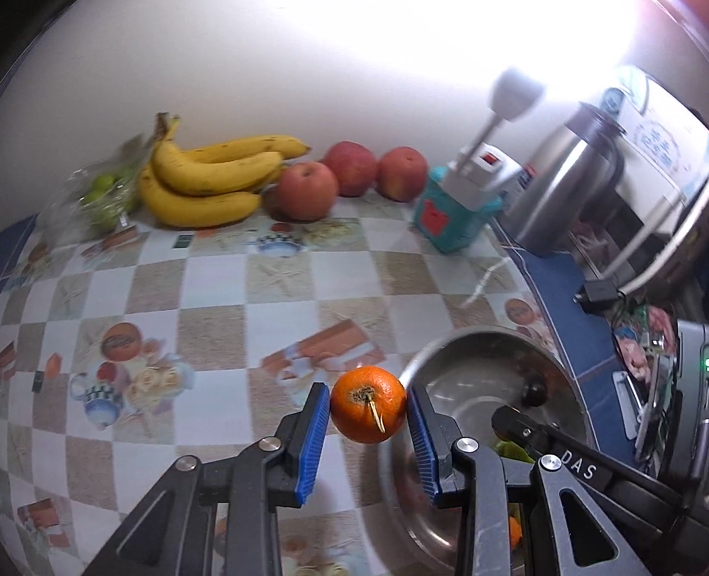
pixel [298, 165] vs pixel [467, 344] depth delta: 6.3 cm
lens-to-pixel [556, 424] distance: 22.2 cm
estimated 3D distance, pixel [434, 399] to pixel [556, 424]: 15.5 cm
deeper of pixel [442, 92] and pixel [434, 399]: pixel [442, 92]
range pixel [467, 344] to pixel [409, 511]: 15.3 cm
pixel [389, 468] z distance from camera: 15.9 cm
measured depth of pixel [409, 511]: 15.8 cm
Distance (pixel [442, 92], pixel [298, 165]): 26.1 cm
